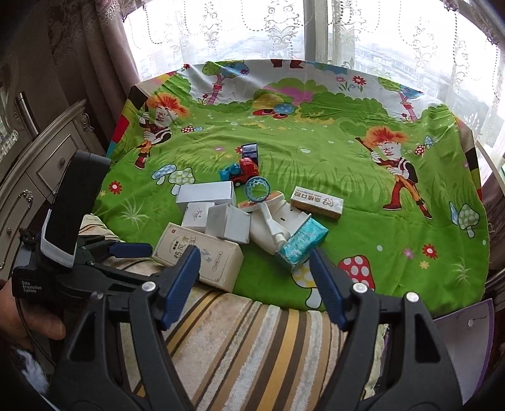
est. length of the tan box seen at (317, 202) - 8.0 cm.
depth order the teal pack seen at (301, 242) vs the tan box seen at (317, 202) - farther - The tan box.
